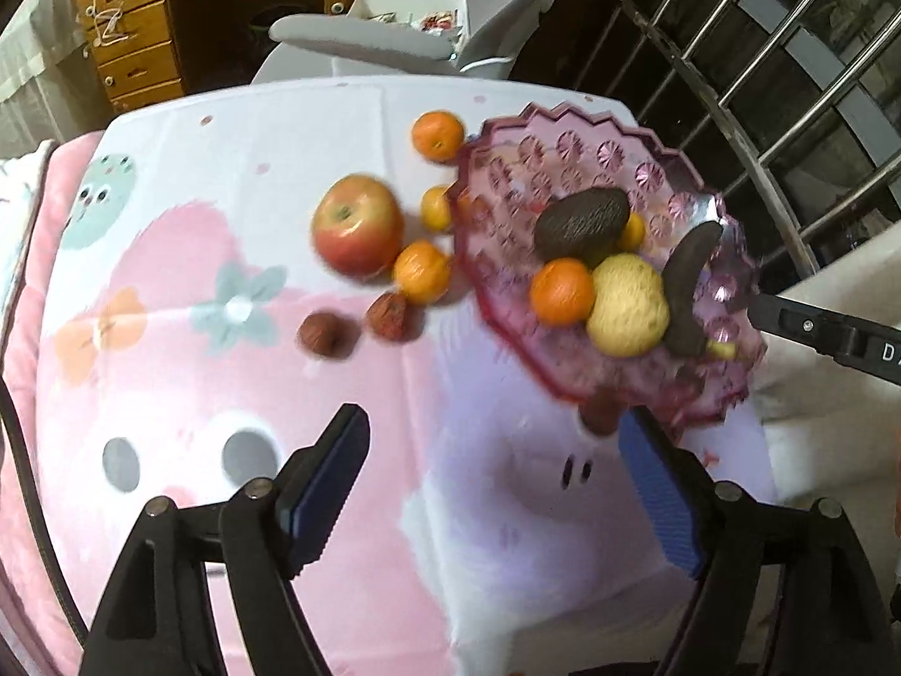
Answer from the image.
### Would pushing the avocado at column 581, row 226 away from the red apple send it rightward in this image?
yes

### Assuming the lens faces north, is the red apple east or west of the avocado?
west

